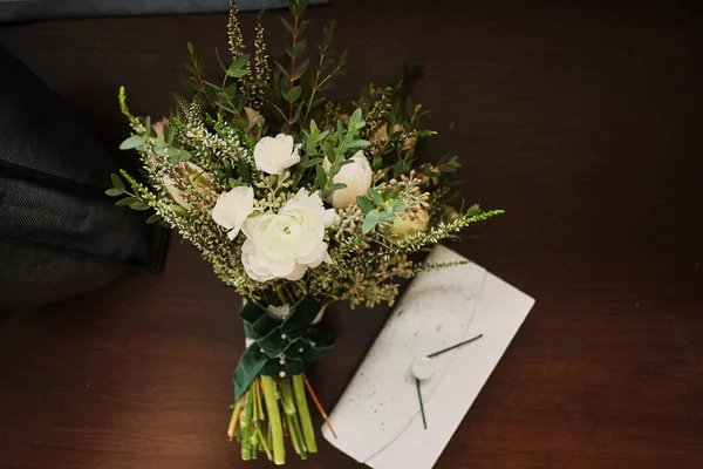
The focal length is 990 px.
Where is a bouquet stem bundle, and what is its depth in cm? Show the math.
Location: (274, 419)
Edge pixels: (241, 449), (311, 387)
Size in the image = √((311 - 241)² + (449 - 387)²) = 94 px
Actual size ≈ 9.4 cm
Depth = focal length · actual size / size in the image = 990 · 9.4 / 94 = 99.0 cm
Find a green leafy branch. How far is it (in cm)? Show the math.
Location: (325, 66)
Edge pixels: (306, 119), (335, 22)
Size in the image = √((335 - 306)² + (119 - 22)²) = 101 px
Actual size ≈ 8.6 cm
Depth = focal length · actual size / size in the image = 990 · 8.6 / 101 = 84.3 cm
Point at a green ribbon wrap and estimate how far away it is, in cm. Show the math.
Location: (280, 342)
Edge pixels: (234, 371), (321, 308)
Size in the image = √((321 - 234)² + (371 - 308)²) = 107 px
Actual size ≈ 10.5 cm
Depth = focal length · actual size / size in the image = 990 · 10.5 / 107 = 97.1 cm
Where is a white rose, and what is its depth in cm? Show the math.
Location: (287, 239)
Edge pixels: (246, 272), (333, 209)
Size in the image = √((333 - 246)² + (272 - 209)²) = 107 px
Actual size ≈ 8.4 cm
Depth = focal length · actual size / size in the image = 990 · 8.4 / 107 = 77.7 cm
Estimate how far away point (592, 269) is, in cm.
106.7
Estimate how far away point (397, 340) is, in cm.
105.3
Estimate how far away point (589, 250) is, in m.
1.07
